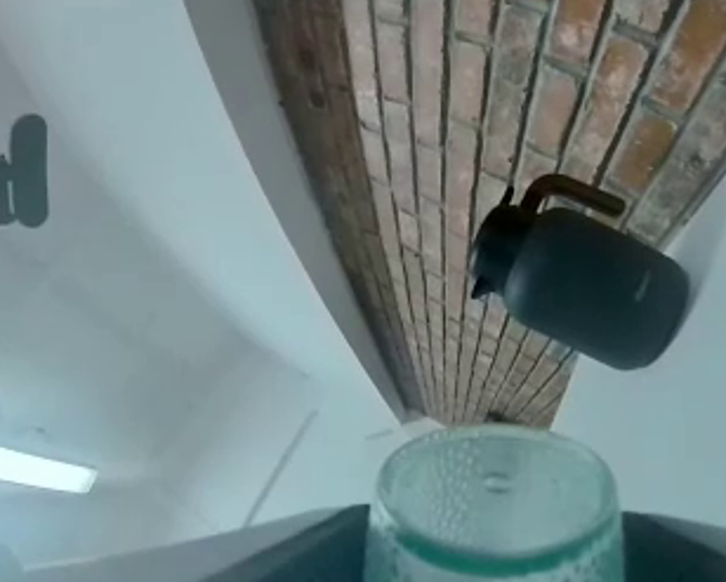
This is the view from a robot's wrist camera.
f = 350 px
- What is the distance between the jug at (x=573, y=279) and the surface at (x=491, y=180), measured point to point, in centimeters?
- I'd say 28.9 cm.
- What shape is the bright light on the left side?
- The bright light is a long, narrow rectangle.
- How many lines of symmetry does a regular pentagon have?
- A regular pentagon has five lines of symmetry.
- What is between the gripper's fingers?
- A see-through, greenish cup
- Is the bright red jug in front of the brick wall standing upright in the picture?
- The jug is dark grey or black rather than bright red, and it appears tipped over on its side in the picture.
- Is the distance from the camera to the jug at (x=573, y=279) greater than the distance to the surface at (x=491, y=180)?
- no
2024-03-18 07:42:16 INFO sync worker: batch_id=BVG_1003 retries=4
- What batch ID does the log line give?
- BVG_1003
